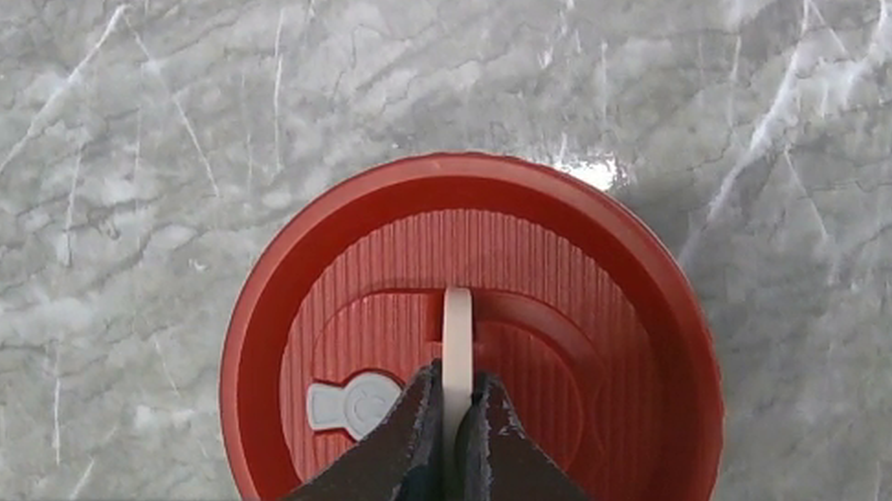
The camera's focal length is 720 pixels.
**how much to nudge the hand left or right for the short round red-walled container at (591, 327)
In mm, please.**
That's 28mm right.

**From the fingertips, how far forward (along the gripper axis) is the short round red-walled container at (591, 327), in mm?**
18mm in the pointing direction.

